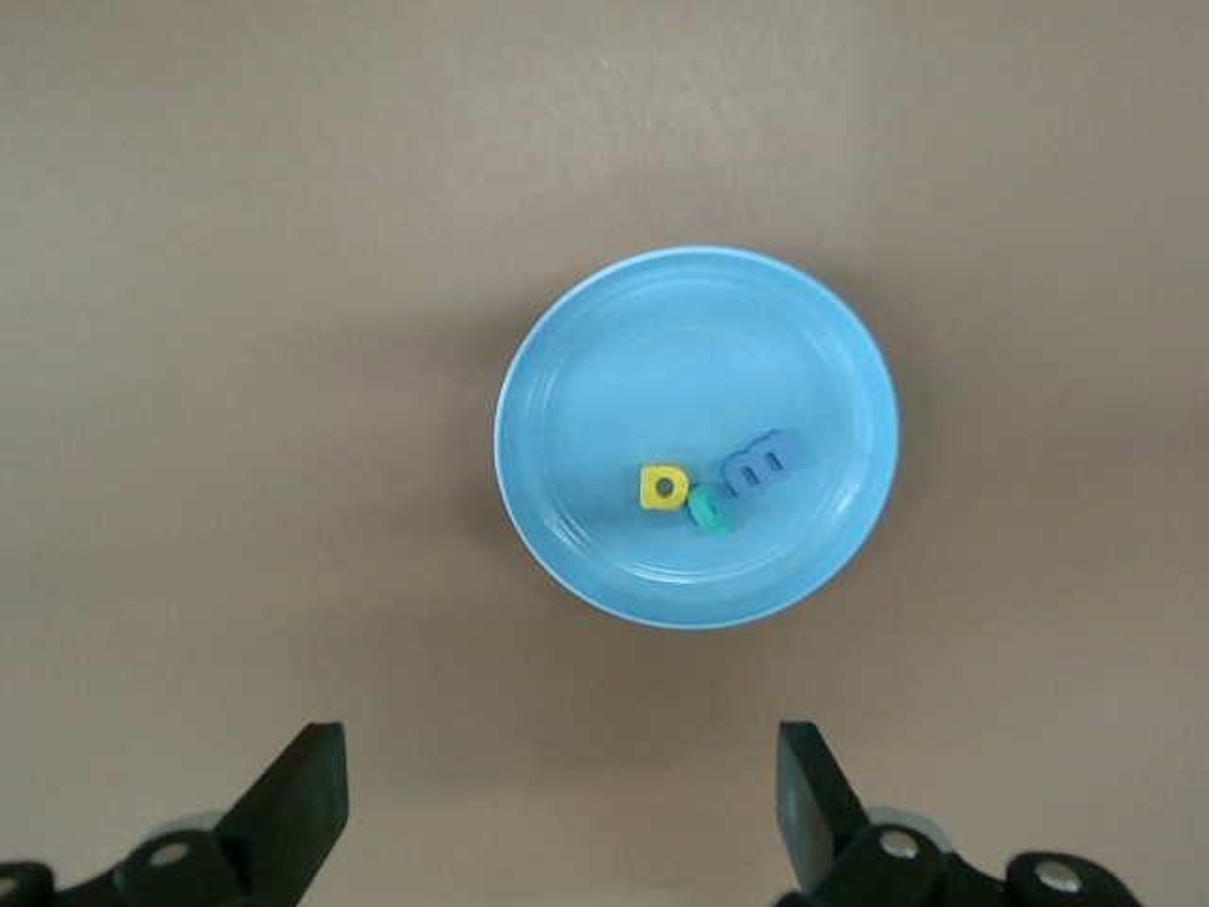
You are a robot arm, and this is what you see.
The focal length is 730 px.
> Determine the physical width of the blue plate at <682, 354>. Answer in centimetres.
19.6
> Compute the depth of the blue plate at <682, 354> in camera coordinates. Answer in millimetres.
363
